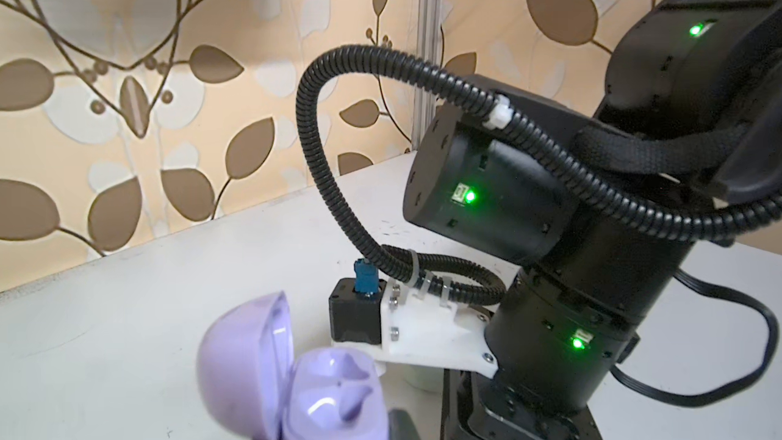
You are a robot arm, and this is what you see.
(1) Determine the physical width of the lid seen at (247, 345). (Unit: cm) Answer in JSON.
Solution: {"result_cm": 2.0}
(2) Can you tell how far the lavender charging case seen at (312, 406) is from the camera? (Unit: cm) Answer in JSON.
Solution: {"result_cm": 7.9}
